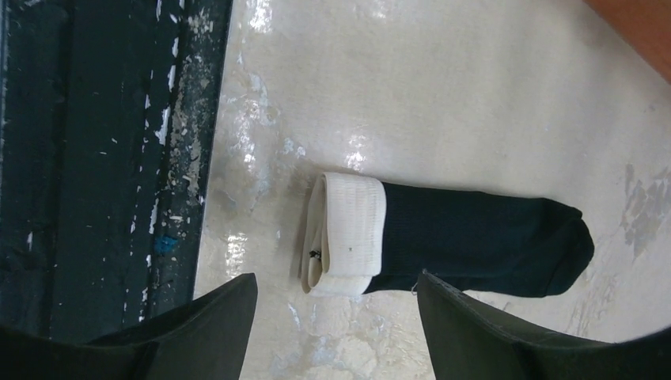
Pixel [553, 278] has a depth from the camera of 28.6 cm.
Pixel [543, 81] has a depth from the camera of 25.5 cm.
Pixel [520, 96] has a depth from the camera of 24.9 cm.
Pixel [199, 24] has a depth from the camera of 16.3 cm.
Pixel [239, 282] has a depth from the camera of 12.2 cm.
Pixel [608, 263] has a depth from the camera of 34.8 cm.
